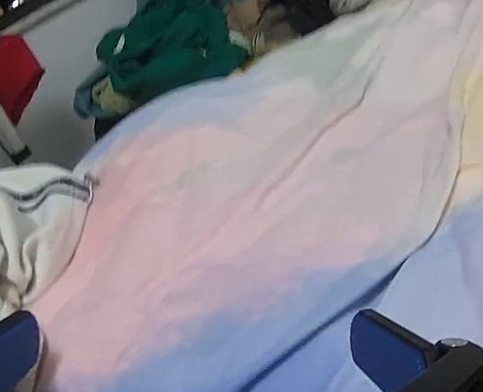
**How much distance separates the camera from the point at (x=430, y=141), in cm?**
39.3 centimetres.

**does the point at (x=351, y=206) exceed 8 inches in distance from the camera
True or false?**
True.

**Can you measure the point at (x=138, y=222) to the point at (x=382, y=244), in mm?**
229 millimetres.

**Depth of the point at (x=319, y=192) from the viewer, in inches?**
15.2 inches.

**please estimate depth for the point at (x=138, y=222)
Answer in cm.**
44.3 centimetres.

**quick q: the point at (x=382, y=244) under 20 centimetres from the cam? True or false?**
False.

